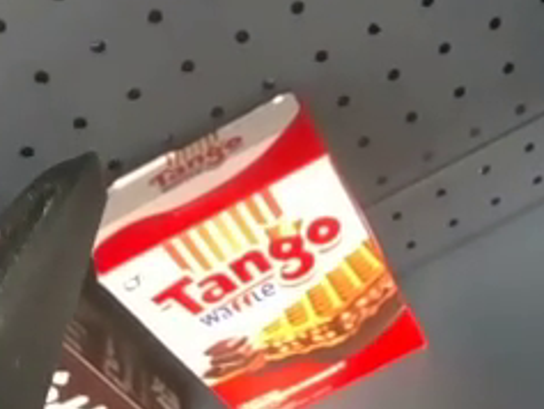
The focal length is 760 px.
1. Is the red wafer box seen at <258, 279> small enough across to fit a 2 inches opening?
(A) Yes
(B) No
(B)
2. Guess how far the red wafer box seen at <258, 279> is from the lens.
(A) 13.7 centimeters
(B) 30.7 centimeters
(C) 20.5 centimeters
(B)
